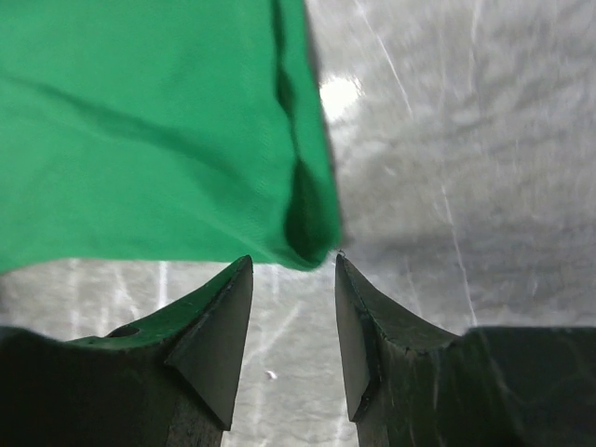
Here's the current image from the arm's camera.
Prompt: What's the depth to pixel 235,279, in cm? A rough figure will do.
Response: 12 cm, roughly.

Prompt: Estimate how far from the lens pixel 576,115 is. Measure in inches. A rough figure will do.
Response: Roughly 5 in.

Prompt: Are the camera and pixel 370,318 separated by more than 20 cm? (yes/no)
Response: no

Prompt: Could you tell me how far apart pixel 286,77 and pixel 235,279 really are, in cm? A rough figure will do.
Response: 10 cm or so.

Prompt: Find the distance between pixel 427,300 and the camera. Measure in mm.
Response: 166 mm, roughly.

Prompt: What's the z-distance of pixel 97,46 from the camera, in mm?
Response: That's 199 mm.

